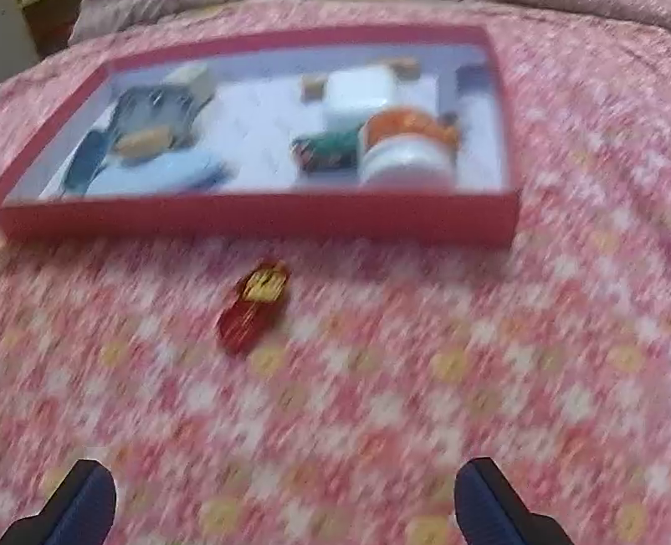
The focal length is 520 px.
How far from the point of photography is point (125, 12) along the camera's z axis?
0.81m

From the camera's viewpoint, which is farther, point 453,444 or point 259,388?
point 259,388

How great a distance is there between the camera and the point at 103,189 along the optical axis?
255 millimetres

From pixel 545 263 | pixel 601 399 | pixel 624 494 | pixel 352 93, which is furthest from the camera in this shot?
pixel 352 93

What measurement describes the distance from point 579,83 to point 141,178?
10.26 inches

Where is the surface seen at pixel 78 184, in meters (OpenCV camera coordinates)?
(-0.144, -0.053, 0.265)

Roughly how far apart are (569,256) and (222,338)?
0.15 m

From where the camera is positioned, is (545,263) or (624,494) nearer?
(624,494)

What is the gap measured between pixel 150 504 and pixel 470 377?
121 millimetres

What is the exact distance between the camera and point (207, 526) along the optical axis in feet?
0.50

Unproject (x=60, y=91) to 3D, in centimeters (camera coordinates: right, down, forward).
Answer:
(-25.9, -18.2, 42.7)

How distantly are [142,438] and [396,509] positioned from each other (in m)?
0.10

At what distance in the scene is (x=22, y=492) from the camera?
0.524 ft

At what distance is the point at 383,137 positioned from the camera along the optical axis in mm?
208

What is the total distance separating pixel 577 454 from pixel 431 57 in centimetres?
25.8

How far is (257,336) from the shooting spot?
198 mm

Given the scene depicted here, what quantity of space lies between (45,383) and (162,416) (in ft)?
0.21

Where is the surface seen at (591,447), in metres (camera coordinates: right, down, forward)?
(0.088, 0.056, 0.151)

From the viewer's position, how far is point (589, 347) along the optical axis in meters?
0.17

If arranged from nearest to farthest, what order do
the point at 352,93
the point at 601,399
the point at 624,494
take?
the point at 624,494
the point at 601,399
the point at 352,93

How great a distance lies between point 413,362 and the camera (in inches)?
7.20

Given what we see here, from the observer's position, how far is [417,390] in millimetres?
175

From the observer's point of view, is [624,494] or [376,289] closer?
[624,494]
